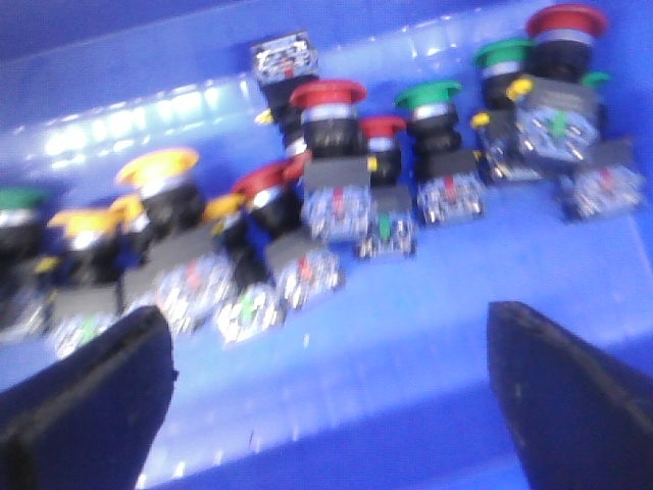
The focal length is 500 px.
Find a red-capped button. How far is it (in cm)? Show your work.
Location: (318, 92)
Edges: (290, 96), (364, 88)
Size in the image = √((364 − 290)² + (96 − 88)²) = 74 px
Real size ≈ 3.7 cm
Distance from the camera = focal length × real size / size in the image = 500 × 3.7 / 74 = 25.0 cm
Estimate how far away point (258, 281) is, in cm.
26.6
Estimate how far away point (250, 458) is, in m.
0.28
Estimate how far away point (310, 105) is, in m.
0.25
